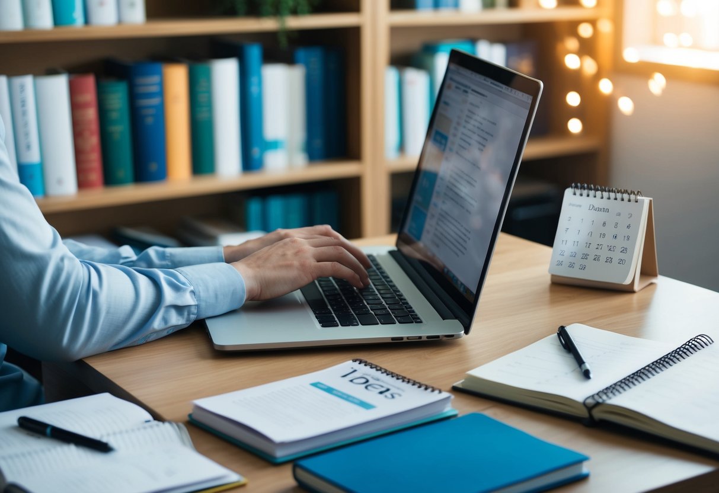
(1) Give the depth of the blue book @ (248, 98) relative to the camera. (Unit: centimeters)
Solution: 237.8 centimeters
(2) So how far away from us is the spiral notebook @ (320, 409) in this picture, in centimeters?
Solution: 117.9 centimeters
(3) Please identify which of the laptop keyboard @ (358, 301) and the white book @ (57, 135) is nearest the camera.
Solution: the laptop keyboard
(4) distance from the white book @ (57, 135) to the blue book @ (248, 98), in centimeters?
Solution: 37.6 centimeters
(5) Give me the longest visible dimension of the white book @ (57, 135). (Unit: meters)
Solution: 0.200 meters
